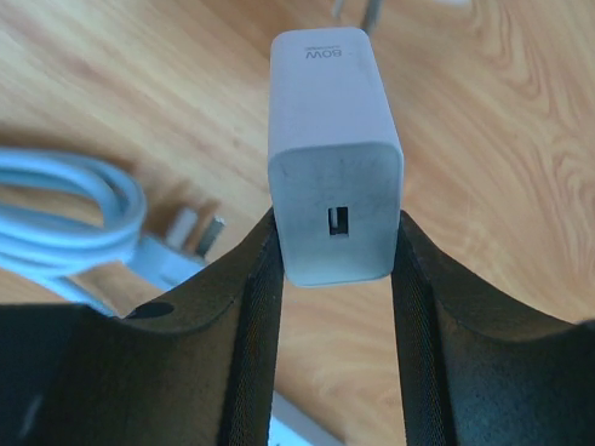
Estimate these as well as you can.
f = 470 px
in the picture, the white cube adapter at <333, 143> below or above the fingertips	above
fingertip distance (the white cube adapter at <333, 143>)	2 in
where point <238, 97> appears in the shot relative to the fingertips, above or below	above
